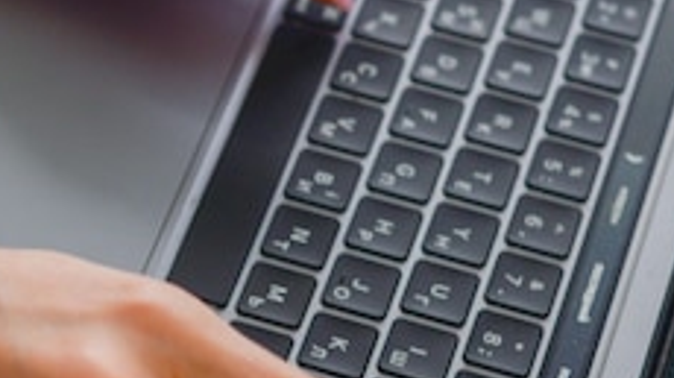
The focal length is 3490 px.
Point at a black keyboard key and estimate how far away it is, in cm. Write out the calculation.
Position in the image: (250, 165)
Endpoints: (194, 294), (309, 30)
Size in pixels = sqrt((309 - 194)^2 + (294 - 30)^2) = 288 px
Physical size: about 8.0 cm
Distance from the camera = focal length * physical size / size in pixels = 3490 * 8.0 / 288 = 96.9 cm
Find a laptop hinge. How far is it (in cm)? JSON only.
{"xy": [663, 373], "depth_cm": 93.3}
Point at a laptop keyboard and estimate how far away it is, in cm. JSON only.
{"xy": [461, 203], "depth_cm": 96.7}
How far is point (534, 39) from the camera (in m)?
1.005
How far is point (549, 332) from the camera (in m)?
0.941
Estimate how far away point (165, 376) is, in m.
0.891
